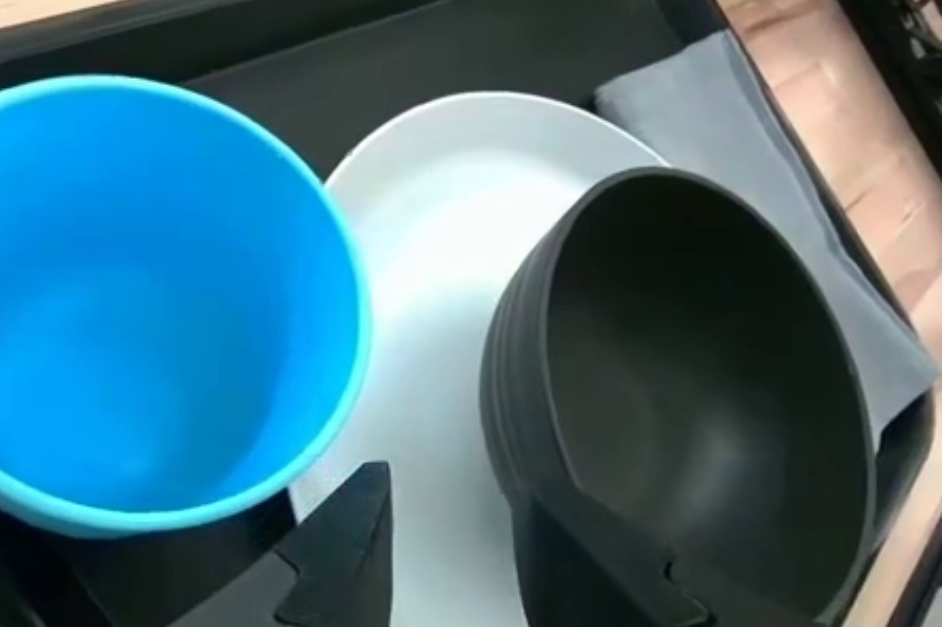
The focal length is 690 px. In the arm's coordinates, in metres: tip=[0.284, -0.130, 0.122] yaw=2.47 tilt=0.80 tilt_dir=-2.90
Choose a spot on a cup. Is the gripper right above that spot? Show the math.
Cup: pixel (115, 305)
Where the gripper would land: (225, 520)
Offset right in the picture: about -0.037 m
Offset up in the picture: about 0.058 m
Picture right, in the arm's axes = (cos(yaw), sin(yaw)) = (cos(2.47), sin(2.47)) = (-0.783, 0.622)
Picture up, in the arm's axes = (-sin(yaw), cos(yaw)) = (-0.622, -0.783)
Move = offset right * picture right + offset up * picture up = -0.037 * (-0.783, 0.622) + 0.058 * (-0.622, -0.783) = (-0.007, -0.068) m
Target = tip + move = (0.284, -0.130) + (-0.007, -0.068) = (0.277, -0.198) m
Length of the move = sqrt((-0.007)^2 + (-0.068)^2) = 0.068 m
Lined up (within 0.02 m)? 0.068 >= 0.02, so no
